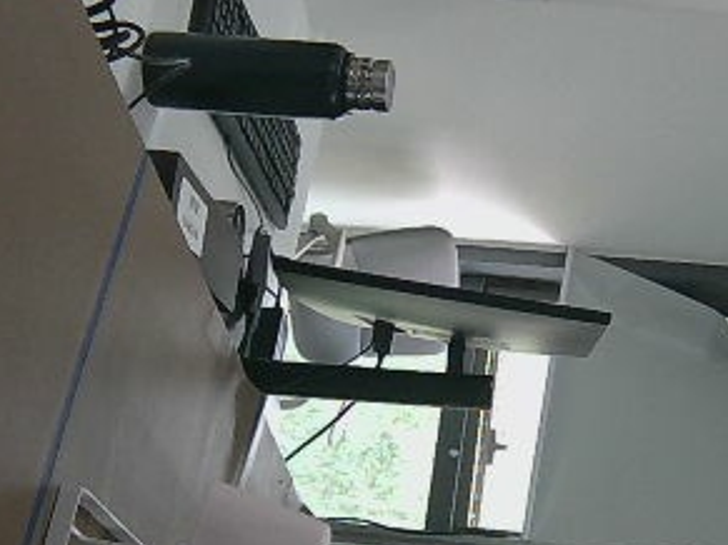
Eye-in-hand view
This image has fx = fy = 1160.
Operator: What size is the dark bottle along its longest edge (mm)? Answer in JSON.
Robot: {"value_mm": 227}
Operator: Find the true width of the dark bottle. (Unit: mm) Answer in JSON.
Robot: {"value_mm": 67}
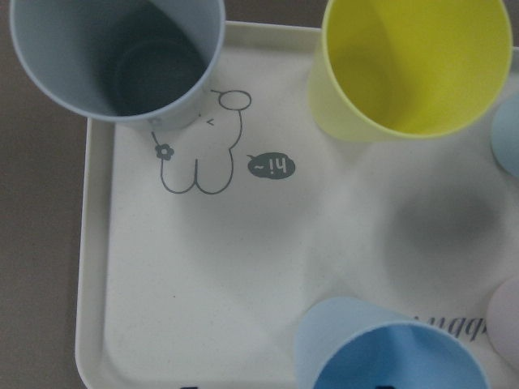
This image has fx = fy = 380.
Operator: What size is the small dark badge along its longest edge (mm)? Answer in JSON.
Robot: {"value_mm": 28}
Operator: Find the true width of the small dark badge. (Unit: mm) Answer in JSON.
Robot: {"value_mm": 15}
